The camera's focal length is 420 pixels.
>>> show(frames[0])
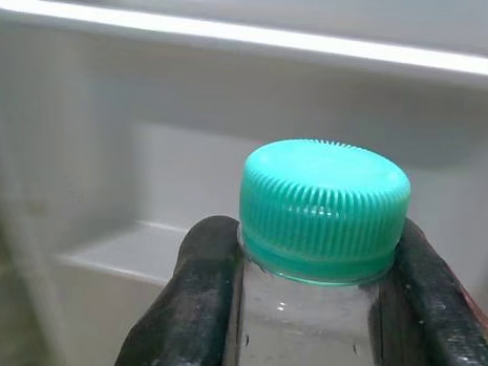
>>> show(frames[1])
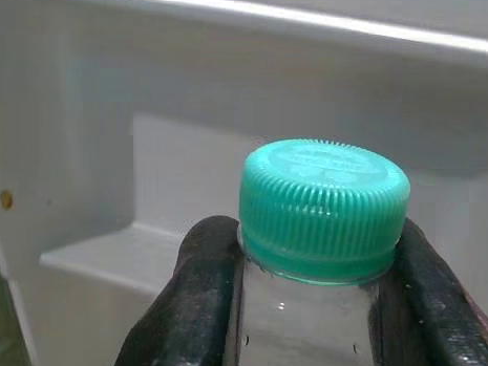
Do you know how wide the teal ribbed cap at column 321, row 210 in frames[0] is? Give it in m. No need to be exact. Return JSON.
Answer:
{"result_m": 0.03}
